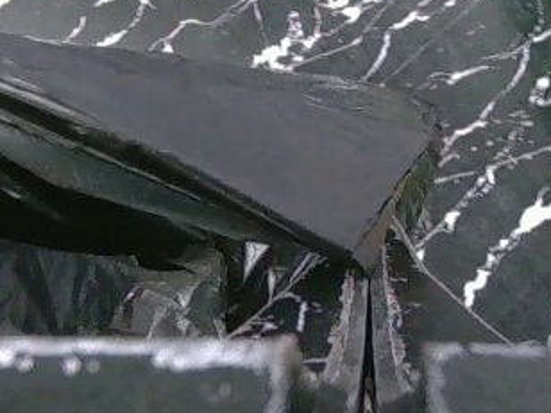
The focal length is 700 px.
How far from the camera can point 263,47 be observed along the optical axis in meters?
0.451

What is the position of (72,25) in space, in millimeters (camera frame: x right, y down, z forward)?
(-131, -118, 469)

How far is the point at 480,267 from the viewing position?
420 mm

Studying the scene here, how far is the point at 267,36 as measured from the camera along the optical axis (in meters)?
0.451

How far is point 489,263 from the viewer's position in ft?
1.377

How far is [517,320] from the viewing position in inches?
16.33

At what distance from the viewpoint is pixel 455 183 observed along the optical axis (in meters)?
0.427

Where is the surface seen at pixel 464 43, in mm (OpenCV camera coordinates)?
(121, -105, 433)

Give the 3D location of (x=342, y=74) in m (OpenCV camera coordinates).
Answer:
(0.043, -0.085, 0.441)

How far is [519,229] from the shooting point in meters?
0.419

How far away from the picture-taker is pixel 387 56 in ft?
1.440

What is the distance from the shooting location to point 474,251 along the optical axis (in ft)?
1.382

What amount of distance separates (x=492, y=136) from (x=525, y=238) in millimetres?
66
